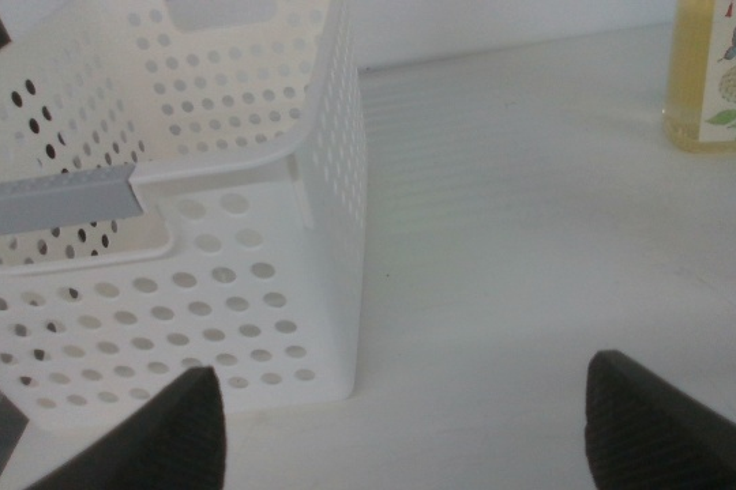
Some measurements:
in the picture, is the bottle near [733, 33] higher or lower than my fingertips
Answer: higher
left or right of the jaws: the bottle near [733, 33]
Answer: right
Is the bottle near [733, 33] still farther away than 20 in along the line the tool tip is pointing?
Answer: no
